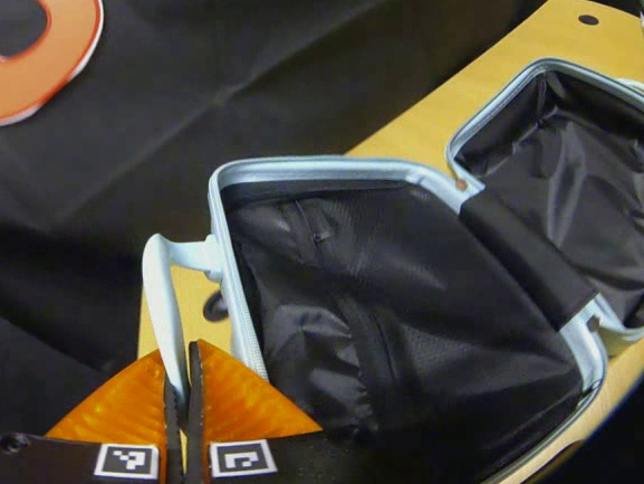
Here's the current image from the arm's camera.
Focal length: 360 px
From the camera, how far is the surface at (464, 116)?

46.2 cm.

camera to the surface at (119, 311) distance pls

52.0 cm.

Work out which of the surface at (268, 148) and the surface at (403, 225) is closer to the camera.

The surface at (403, 225).

If you measured from the camera, how much farther would the surface at (348, 29) be than the surface at (238, 453)?

31.7 cm.

Give me the depth of the surface at (166, 81).

33.9 cm.

